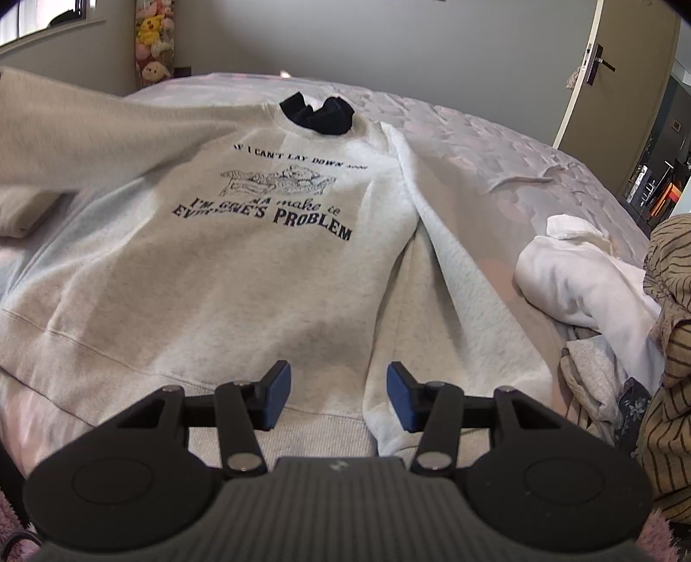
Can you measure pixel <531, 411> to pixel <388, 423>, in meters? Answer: That's roughly 0.131 m.
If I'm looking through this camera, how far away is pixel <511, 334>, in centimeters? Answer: Roughly 22.3 cm from the viewpoint.
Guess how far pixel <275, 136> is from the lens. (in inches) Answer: It's 20.1 in away.
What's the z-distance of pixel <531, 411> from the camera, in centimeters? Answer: It's 7.2 cm away.
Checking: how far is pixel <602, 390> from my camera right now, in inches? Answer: It's about 8.4 in away.
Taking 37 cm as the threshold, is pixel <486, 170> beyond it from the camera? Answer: Yes
